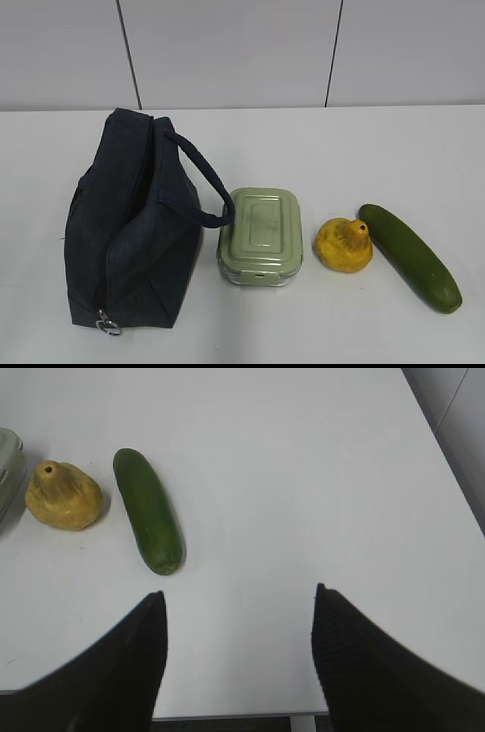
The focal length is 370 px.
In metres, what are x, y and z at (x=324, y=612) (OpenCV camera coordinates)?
(0.023, 0.022, 0.107)

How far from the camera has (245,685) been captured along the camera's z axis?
1.022ft

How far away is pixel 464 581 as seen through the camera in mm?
369

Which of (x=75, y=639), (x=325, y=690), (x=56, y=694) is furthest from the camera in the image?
(x=75, y=639)

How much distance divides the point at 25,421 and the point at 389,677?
1.868ft

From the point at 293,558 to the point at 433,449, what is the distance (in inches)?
9.89

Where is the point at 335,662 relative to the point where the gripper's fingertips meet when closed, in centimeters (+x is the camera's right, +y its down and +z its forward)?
(2.5, 0.8, -2.1)

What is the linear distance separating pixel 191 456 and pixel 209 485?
0.053m

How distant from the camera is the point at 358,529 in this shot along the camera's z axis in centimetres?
40.5

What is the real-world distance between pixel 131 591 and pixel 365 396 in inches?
16.58

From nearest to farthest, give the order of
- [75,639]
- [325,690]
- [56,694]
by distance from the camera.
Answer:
1. [56,694]
2. [325,690]
3. [75,639]

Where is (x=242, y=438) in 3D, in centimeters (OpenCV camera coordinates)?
(-0.2, -12.8, 48.8)

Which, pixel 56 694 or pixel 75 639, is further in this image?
pixel 75 639

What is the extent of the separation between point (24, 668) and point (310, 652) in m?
0.245

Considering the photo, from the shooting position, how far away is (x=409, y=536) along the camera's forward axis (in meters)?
0.399

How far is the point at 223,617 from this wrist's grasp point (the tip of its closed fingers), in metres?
0.231

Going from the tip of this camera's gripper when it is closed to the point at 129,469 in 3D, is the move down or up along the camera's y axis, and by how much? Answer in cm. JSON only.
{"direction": "up", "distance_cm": 9.8}

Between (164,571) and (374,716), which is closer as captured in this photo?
(374,716)

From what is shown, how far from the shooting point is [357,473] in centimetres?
45.3

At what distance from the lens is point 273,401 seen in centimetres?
53.4

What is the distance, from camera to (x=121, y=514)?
416 mm

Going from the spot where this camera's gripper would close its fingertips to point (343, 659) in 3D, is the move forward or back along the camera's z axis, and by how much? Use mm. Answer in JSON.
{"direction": "back", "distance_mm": 27}

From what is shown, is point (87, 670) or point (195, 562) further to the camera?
point (195, 562)

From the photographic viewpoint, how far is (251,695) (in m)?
0.307

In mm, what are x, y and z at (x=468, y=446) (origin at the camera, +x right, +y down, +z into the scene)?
(299, -119, 502)

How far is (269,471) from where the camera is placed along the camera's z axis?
17.90 inches

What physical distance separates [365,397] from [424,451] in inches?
4.86
